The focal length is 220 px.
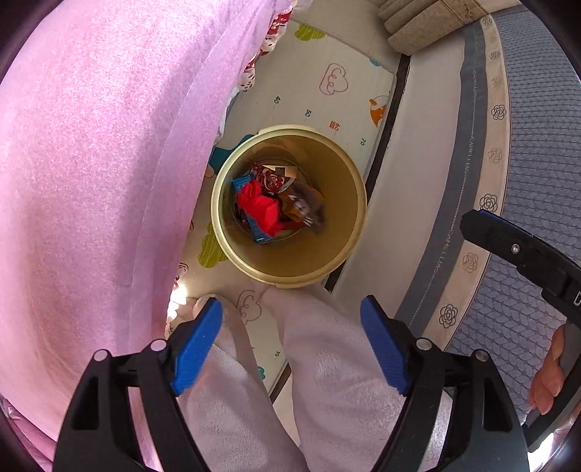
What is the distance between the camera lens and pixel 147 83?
0.326 feet

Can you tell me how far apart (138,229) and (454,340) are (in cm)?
43.7

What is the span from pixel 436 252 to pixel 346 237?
0.183 meters

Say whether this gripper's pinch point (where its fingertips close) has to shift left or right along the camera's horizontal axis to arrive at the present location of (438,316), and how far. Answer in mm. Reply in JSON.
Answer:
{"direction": "right", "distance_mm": 247}

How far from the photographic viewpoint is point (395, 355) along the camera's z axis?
0.072 meters

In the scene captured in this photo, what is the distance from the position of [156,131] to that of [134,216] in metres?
0.072

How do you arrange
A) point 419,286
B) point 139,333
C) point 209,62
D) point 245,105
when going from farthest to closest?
1. point 245,105
2. point 419,286
3. point 139,333
4. point 209,62

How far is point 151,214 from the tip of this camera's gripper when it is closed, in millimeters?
162

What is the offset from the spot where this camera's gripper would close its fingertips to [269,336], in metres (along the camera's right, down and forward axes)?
(-0.079, 0.300, 0.623)

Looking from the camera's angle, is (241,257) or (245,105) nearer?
(241,257)

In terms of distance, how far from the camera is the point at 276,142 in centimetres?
39.3

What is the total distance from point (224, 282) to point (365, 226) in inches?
18.27

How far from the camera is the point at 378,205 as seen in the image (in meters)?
0.611

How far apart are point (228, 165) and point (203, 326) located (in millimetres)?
310

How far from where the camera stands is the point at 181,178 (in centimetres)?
24.2

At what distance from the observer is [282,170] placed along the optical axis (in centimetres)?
58.4

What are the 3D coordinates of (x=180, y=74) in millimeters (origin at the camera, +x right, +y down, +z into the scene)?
(-86, -131, 120)

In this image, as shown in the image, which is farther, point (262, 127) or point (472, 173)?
point (262, 127)

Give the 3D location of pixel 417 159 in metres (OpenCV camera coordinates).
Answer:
(0.331, -0.221, 0.492)

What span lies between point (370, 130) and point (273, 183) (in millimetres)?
402

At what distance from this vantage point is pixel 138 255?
18.5 centimetres

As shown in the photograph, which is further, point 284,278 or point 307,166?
point 307,166

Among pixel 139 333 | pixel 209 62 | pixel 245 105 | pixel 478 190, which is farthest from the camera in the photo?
pixel 245 105

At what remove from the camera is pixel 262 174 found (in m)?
0.534

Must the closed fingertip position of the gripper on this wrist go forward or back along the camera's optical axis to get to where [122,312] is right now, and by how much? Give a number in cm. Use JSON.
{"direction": "forward", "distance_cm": 3.6}

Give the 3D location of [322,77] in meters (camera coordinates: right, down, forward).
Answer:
(0.100, -0.534, 0.568)

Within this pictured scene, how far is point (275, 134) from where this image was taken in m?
0.344
